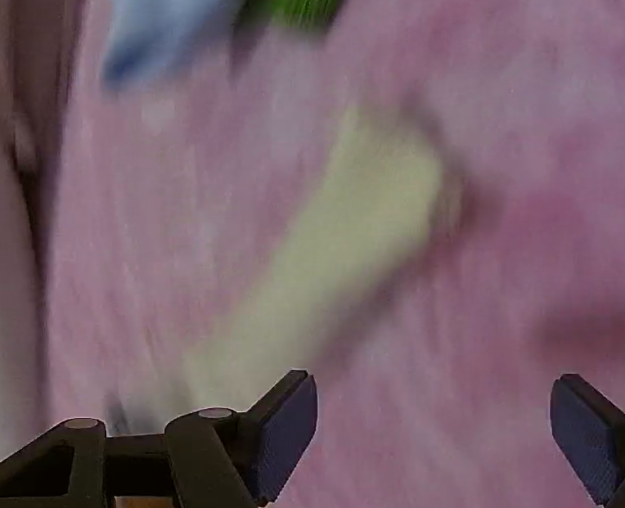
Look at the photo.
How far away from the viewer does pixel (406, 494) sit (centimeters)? I'd say 25.2 centimeters.
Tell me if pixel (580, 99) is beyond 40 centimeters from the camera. nope
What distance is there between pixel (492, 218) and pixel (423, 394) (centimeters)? Estimated: 7.9 centimeters.
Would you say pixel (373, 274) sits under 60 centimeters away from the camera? yep
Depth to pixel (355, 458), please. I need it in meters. I'd estimate 0.280 meters.
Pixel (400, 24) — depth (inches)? 10.5 inches from the camera.
